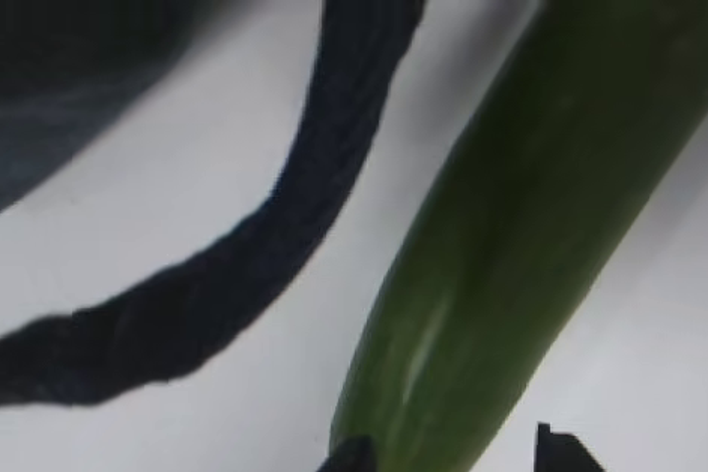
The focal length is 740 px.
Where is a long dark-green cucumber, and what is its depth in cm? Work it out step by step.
Pixel: (547, 242)
Edge pixels: (439, 174), (596, 277)
Span in the image = √((596 − 439)² + (277 − 174)²) = 188 px
Physical span ≈ 4.1 cm
Distance from the camera = focal length × physical span / span in the image = 740 × 4.1 / 188 = 16.1 cm
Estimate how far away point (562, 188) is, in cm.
15.0
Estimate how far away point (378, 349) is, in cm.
17.2
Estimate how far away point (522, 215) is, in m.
0.152
